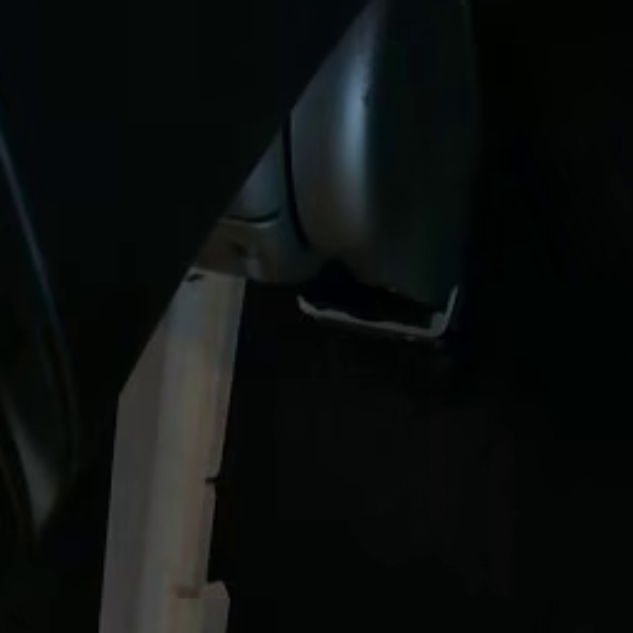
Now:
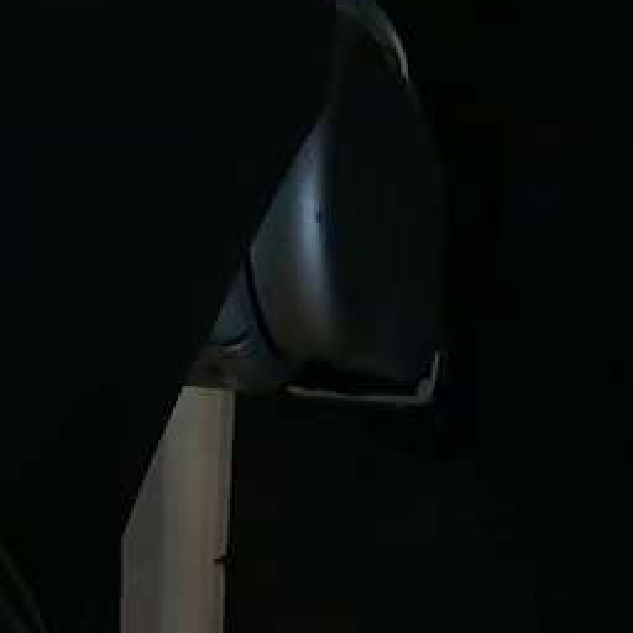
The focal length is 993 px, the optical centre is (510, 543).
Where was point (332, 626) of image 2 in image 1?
[318, 558]
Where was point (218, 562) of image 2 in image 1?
[210, 482]
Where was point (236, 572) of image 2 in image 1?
[225, 495]
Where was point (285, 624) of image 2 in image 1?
[272, 551]
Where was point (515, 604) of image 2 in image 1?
[502, 555]
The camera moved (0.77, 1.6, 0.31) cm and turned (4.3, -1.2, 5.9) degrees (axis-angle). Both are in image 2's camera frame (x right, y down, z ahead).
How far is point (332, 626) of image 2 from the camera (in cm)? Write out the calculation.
In image 1: (318, 558)
Lens distortion: small
With the camera's turn undone = (318, 558) rotated by (-4.3, 1.2, -5.9) degrees = (345, 651)
Shift in y = 651 - 626 = 25 px
Pixels from centre = 651 - 543 = 108 px
Depth = (focal length * move down - pixels from centre * move ahead) / shift = (993 * 1.6 - 108 * 0.31) / 25 = (1588.8 - 33.48) / 25 = 1555.32 / 25 = 62.2 cm
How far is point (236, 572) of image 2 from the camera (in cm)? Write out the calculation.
In image 1: (225, 495)
Lens distortion: small
With the camera's turn undone = (225, 495) rotated by (-4.3, 1.2, -5.9) degrees = (248, 598)
Shift in y = 598 - 572 = 26 px
Pixels from centre = 598 - 543 = 55 px
Depth = (focal length * move down - pixels from centre * move ahead) / shift = (993 * 1.6 - 55 * 0.31) / 26 = (1588.8 - 17.05) / 26 = 1571.75 / 26 = 60.5 cm
